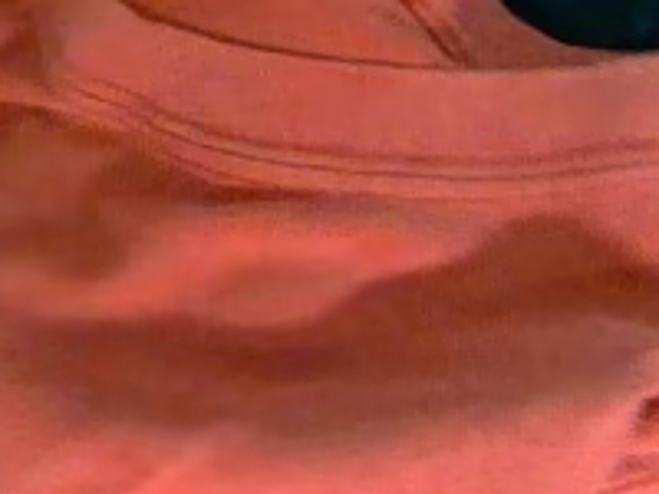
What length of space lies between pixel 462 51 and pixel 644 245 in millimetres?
49

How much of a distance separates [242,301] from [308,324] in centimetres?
1.2

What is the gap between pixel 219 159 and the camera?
194mm

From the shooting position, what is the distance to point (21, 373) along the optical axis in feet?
0.611

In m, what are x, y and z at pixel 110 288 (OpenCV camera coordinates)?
(-0.039, 0.007, 0.190)

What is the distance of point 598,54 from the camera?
208mm

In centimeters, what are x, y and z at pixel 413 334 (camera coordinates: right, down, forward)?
(1.4, 1.5, 17.9)

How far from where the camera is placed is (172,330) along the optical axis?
7.31 inches

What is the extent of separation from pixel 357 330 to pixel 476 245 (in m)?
0.025

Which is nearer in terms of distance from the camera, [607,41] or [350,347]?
[350,347]

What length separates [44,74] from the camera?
204 millimetres

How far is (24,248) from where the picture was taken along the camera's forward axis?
19.5 centimetres

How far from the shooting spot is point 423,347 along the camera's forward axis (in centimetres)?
17.6

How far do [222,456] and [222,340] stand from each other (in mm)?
21

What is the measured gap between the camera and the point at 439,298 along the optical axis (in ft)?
0.594

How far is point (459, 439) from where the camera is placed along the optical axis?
0.165 m

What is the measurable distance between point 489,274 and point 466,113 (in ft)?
0.091

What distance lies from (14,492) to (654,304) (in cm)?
11.3

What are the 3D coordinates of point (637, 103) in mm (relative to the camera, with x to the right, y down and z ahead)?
(51, -24, 181)
